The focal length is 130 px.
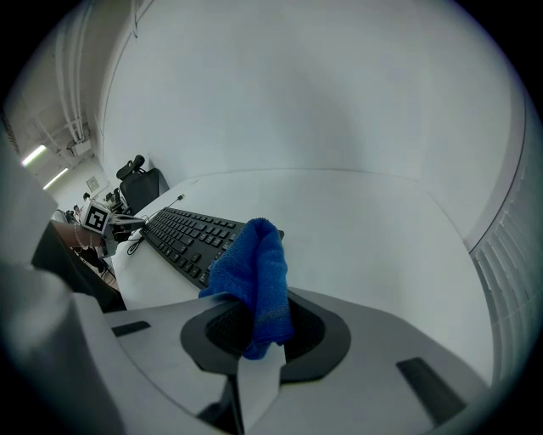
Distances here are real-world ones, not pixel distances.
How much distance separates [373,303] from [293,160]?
42.7 cm

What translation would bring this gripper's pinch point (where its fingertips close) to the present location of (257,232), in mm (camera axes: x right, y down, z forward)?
(-5, -42, 10)

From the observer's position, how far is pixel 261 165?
1.529 feet

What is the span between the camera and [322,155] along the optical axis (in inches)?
14.15

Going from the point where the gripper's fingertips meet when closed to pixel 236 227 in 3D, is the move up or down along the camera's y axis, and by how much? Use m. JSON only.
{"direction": "up", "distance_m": 0.043}

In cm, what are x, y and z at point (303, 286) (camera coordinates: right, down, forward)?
(3.7, 7.4, 13.3)

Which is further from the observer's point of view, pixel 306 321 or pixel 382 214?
pixel 382 214

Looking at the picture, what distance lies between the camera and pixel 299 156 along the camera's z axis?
39.4 cm

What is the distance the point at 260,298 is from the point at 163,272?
0.20 meters

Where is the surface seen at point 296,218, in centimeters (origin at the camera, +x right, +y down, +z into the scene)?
(4.6, -0.4, 22.7)

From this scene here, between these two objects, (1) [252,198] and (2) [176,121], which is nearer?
(1) [252,198]

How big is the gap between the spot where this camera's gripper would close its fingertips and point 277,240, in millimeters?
38

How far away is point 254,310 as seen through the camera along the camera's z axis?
0.266 feet

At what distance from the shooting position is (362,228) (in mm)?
179

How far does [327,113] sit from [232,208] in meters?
0.37

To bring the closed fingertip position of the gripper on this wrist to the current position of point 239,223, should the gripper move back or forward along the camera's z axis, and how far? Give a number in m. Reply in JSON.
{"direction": "forward", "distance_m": 0.102}

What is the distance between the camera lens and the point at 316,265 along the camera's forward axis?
0.15m

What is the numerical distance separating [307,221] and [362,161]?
0.29m

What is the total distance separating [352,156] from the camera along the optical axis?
323 mm

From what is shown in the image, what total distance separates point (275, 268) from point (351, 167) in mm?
404

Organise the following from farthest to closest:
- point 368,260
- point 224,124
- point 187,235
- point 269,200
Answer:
point 224,124
point 269,200
point 187,235
point 368,260

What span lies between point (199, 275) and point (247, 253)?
0.306ft

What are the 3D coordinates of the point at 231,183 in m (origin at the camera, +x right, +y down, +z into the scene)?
(-0.138, -0.129, 0.427)

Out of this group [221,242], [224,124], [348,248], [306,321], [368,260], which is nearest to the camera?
[306,321]

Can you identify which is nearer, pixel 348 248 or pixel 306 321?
pixel 306 321

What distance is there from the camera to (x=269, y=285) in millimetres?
87

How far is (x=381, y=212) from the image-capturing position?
0.646 feet
